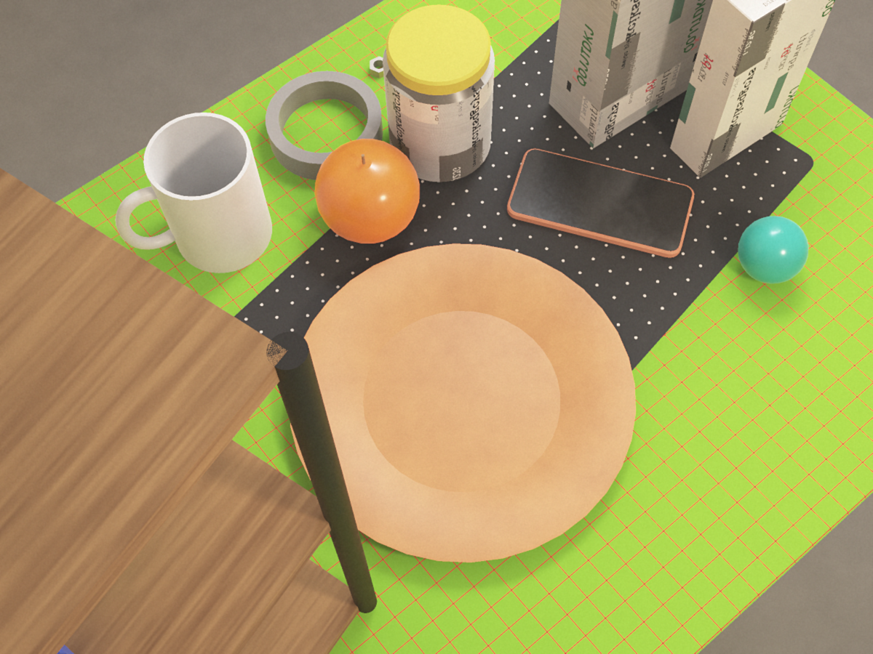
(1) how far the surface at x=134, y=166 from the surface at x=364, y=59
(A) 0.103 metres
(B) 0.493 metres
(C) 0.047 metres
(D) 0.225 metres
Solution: (D)
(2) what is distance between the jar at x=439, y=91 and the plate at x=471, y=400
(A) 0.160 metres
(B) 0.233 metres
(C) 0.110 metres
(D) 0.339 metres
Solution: (B)
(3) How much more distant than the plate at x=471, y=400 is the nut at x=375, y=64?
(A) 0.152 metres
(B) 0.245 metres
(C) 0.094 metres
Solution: (A)
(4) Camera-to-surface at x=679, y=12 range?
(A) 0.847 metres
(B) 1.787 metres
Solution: (A)
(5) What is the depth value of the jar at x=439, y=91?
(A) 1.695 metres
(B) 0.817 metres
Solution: (B)
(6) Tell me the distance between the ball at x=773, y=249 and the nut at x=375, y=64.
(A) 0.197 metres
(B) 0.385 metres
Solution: (B)
